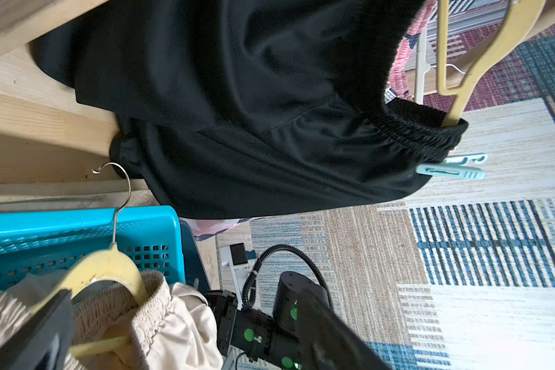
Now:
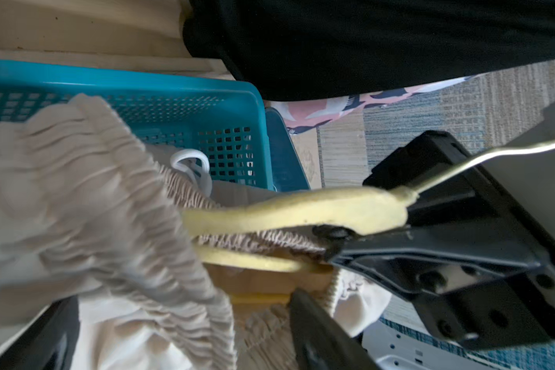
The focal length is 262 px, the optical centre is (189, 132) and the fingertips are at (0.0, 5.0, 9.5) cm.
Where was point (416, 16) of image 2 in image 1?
[279, 171]
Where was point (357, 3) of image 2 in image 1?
[246, 157]
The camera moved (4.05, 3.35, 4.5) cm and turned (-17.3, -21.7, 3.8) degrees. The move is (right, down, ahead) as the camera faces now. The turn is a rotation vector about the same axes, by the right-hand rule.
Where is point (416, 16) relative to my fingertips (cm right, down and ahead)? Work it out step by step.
Same point in image 1: (279, 171)
Lens distortion: small, but non-square pixels can throw off triangulation
Depth by eye ≈ 21.7 cm
Right of the camera ≈ 18.9 cm
Down from the camera ≈ -9.0 cm
Offset = (right, down, depth) - fingertips = (18.9, -9.0, 21.7) - (0.0, 5.0, 9.5) = (18.9, -14.0, 12.2) cm
Would the fingertips close on that exact spot? no
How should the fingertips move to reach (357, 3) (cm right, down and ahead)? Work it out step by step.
Same point in image 1: (246, 157)
Lens distortion: small, but non-square pixels can throw off triangulation
Depth by eye ≈ 22.9 cm
Right of the camera ≈ 14.8 cm
Down from the camera ≈ -10.5 cm
Offset = (right, down, depth) - fingertips = (14.8, -10.5, 22.9) - (0.0, 5.0, 9.5) = (14.8, -15.5, 13.4) cm
Would the fingertips close on that exact spot? no
